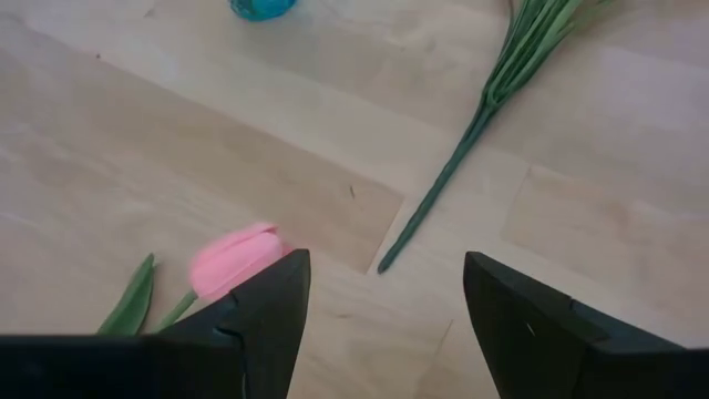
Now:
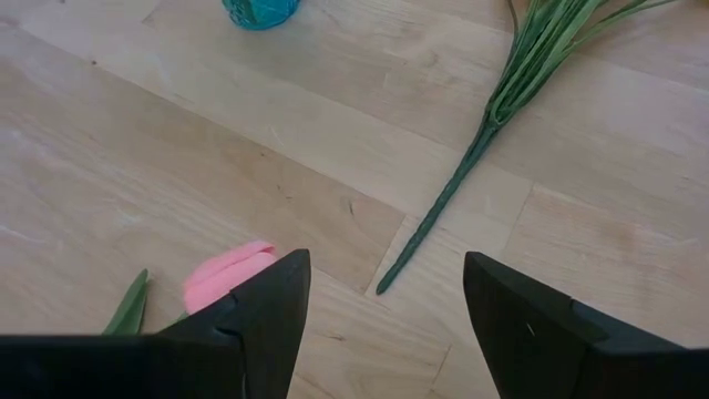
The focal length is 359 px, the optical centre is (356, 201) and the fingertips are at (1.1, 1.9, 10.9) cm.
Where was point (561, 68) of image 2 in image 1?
[557, 50]
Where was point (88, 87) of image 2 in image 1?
[92, 79]
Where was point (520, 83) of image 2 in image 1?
[515, 66]
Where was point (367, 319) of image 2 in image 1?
[368, 298]
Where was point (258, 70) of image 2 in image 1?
[259, 60]
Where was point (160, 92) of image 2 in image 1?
[163, 84]
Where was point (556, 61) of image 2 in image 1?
[550, 45]
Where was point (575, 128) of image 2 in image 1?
[572, 108]
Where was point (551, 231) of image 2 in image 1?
[548, 208]
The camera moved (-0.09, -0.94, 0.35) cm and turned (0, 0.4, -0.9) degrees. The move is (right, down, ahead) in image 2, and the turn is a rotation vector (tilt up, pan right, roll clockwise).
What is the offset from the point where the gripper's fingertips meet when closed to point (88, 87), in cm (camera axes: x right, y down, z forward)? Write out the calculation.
Same point in image 1: (92, 79)
Lens distortion: small, but the parallax is too slight for a reliable depth
Estimated depth: about 25.1 cm
Right of the camera: about -19.0 cm
Down from the camera: about -8.1 cm
Offset = (right, down, depth) - fingertips = (-19.0, -8.1, 25.1) - (1.1, 1.9, 10.9) = (-20.1, -10.0, 14.2) cm
Between the fingers? no
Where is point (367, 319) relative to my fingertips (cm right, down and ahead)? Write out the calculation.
Same point in image 1: (368, 298)
Lens distortion: small
Without the rotation = (368, 298) rotated by (0, -0.4, 0.9) degrees = (364, 298)
Shift in y = 298 - 319 = -21 px
Pixels from centre = 298 - 201 = 97 px
Depth = (focal length * move down - pixels from centre * move ahead) / shift = (359 * (-0.94) - 97 * 0.35) / (-21) = (-337.46 - 33.95) / (-21) = -371.41 / (-21) = 17.7 cm
Right of the camera = (x - centre x) * depth / focal length = (367 - 356) * 17.7 / 359 = 0.5 cm
Down from the camera = (y - centre y) * depth / focal length = (319 - 201) * 17.7 / 359 = 5.8 cm
Offset = (right, down, depth) - fingertips = (0.5, 5.8, 17.7) - (1.1, 1.9, 10.9) = (-0.6, 3.9, 6.8) cm
Between the fingers? no
